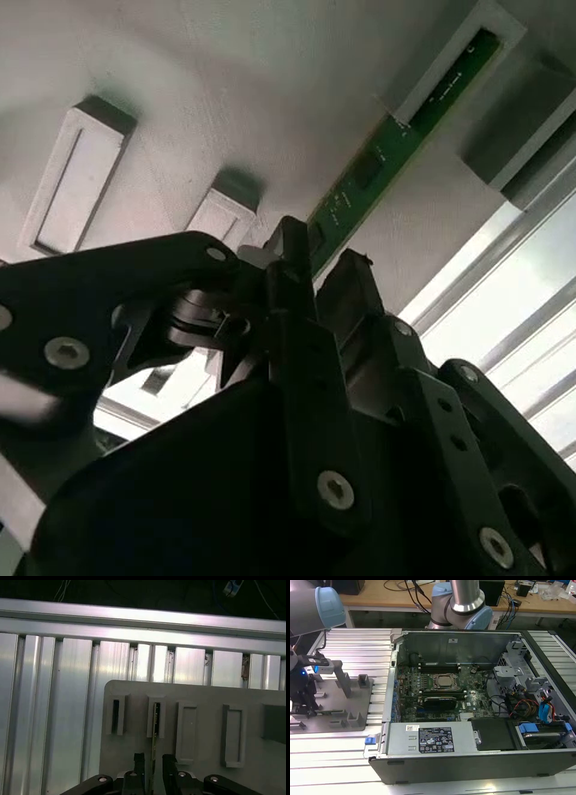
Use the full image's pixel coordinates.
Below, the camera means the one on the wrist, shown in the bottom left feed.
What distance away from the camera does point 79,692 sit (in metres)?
0.19

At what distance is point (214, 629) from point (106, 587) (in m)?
1.02

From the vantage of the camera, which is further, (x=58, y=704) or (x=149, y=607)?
(x=149, y=607)

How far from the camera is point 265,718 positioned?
178mm

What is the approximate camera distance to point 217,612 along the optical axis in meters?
1.02

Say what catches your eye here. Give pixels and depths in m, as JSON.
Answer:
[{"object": "grey fixture plate", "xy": [201, 696], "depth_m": 0.181}]

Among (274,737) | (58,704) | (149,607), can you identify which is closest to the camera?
(274,737)

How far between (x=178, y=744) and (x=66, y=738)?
115 millimetres

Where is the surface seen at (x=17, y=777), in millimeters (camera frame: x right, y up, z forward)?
(-132, -95, 185)

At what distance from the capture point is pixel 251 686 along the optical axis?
0.19 meters

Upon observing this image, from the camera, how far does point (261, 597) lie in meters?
1.03

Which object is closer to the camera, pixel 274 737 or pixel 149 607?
pixel 274 737

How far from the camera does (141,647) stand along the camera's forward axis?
0.19m

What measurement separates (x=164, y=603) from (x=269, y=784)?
3.348 ft

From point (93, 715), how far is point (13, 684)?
3.64 inches

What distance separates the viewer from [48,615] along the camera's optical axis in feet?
0.63

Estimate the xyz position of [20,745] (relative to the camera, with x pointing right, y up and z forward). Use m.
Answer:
(-0.129, -0.061, 0.186)

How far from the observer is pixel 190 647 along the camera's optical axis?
7.60 inches
